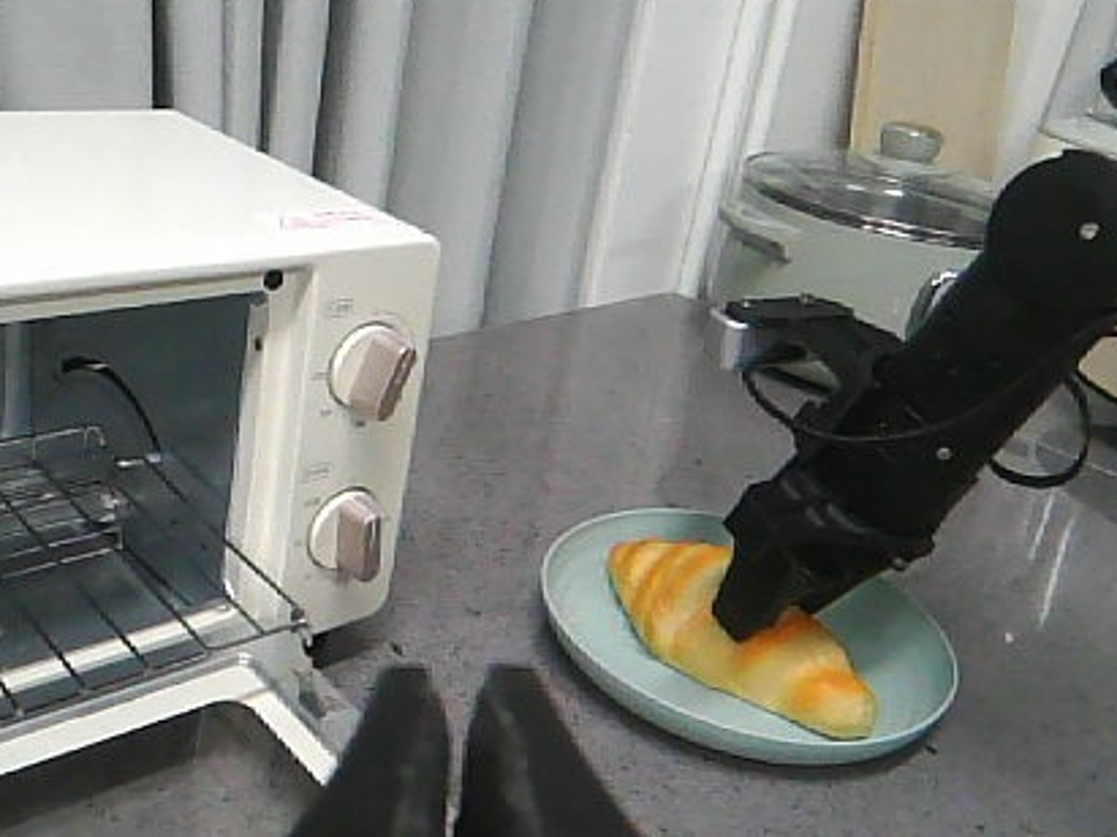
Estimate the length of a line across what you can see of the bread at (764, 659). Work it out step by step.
Physical span ≈ 15.0 cm
Edge pixels: (619, 543), (861, 737)
Apparent span = √((861 − 619)² + (737 − 543)²) = 310 px
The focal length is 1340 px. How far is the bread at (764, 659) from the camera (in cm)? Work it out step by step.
Depth = focal length × physical span / apparent span = 1340 × 15.0 / 310 = 64.8 cm
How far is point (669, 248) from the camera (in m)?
1.16
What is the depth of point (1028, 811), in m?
0.58
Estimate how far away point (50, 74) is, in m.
0.72
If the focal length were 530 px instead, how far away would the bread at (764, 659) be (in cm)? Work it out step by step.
Depth = focal length × physical span / apparent span = 530 × 15.0 / 310 = 25.6 cm
